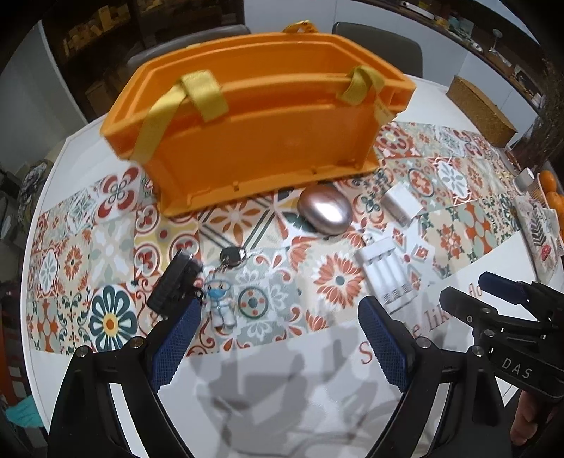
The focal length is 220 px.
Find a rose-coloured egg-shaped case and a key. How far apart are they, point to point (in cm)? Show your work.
Rose-coloured egg-shaped case: pixel (324, 209), depth ≈ 21.8 cm
Key: pixel (231, 257), depth ≈ 21.7 cm
Gap across the image ≈ 10.7 cm
Depth gap = 21.8 - 21.7 = 0.1 cm
Distance = √(gap across the image² + depth gap²) = √(10.7² + 0.1²) = 10.7 cm
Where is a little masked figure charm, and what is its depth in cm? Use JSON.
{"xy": [220, 302], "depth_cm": 18.9}
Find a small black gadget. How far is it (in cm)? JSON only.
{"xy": [175, 283], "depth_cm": 18.6}
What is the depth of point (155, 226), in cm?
24.0
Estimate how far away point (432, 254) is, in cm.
22.8
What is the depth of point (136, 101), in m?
0.151
